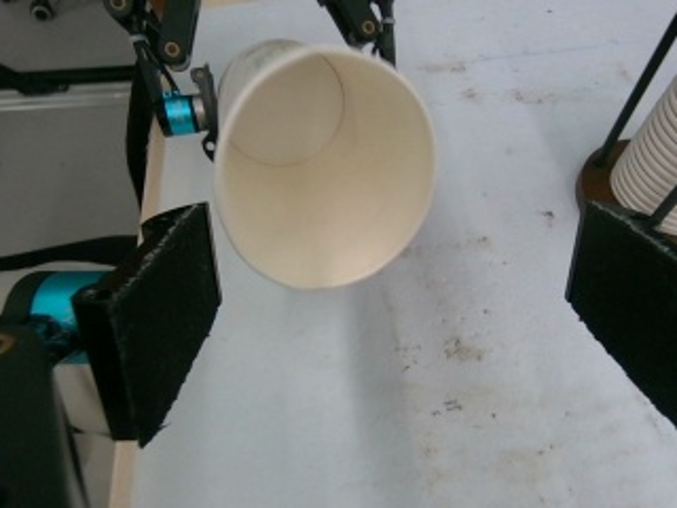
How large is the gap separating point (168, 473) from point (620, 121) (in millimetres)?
322

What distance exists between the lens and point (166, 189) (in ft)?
1.07

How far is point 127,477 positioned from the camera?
22.7cm

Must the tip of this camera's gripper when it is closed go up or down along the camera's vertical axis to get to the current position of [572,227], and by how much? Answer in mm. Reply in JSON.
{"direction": "up", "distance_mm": 23}

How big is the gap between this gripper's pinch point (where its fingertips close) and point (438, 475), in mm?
150

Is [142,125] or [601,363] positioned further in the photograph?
[142,125]

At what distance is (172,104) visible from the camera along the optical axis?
0.581ft

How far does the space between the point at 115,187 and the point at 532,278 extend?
1114 millimetres

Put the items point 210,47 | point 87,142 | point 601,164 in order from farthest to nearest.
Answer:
point 87,142 > point 210,47 > point 601,164

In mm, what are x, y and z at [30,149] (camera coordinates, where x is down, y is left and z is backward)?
(-277, 812, -1240)

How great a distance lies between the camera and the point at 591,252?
9.2 cm

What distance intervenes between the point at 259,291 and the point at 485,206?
0.16 meters

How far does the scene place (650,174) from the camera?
0.844 ft

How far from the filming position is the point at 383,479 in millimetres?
219

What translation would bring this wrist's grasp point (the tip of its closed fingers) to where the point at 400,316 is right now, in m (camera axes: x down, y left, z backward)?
(0.030, -0.023, -0.152)

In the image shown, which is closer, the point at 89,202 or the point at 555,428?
the point at 555,428

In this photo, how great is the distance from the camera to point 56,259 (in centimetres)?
53.4

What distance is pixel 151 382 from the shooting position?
0.07 metres

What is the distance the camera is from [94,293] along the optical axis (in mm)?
65

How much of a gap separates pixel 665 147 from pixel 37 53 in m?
1.78

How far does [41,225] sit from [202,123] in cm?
111.5

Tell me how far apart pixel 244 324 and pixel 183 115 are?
12.9 centimetres

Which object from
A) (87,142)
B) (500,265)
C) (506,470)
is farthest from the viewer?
(87,142)

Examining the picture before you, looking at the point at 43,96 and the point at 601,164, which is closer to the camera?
the point at 601,164

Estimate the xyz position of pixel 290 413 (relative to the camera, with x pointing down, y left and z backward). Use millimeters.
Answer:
(82, 24, -239)

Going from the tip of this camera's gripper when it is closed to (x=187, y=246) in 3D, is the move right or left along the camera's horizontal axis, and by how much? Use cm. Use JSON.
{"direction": "left", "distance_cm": 4.1}

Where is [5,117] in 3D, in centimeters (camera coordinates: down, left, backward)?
(-38.2, 93.1, -131.5)
